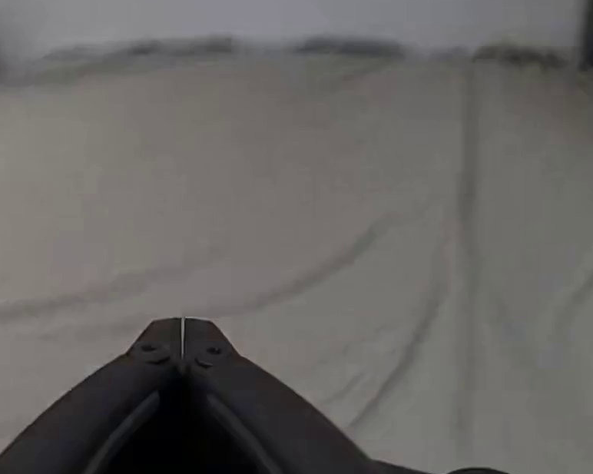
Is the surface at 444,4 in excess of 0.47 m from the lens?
Yes
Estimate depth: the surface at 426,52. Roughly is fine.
1.25 m
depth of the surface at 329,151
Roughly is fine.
0.80 m
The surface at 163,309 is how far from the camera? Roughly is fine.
0.51 m
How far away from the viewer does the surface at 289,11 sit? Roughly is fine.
1.22 m
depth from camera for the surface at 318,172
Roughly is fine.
0.75 m
